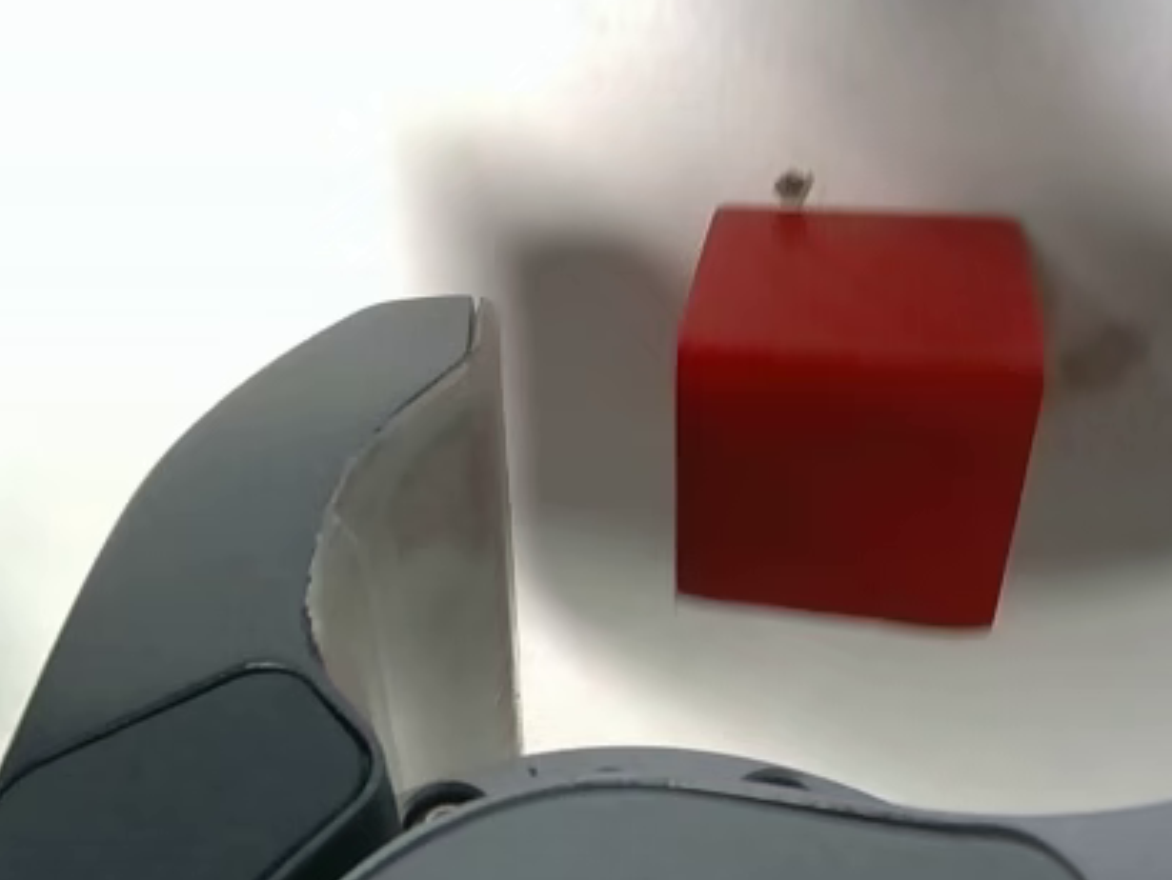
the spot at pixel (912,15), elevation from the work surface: 0.0 cm.
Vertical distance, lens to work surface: 15.4 cm.
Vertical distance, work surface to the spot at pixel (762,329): 3.4 cm.
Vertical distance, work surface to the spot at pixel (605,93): 0.0 cm.
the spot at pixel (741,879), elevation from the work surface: 12.0 cm.
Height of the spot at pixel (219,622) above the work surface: 10.6 cm.
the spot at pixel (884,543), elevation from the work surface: 4.1 cm.
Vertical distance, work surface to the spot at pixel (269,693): 11.1 cm.
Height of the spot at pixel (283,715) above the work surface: 11.2 cm.
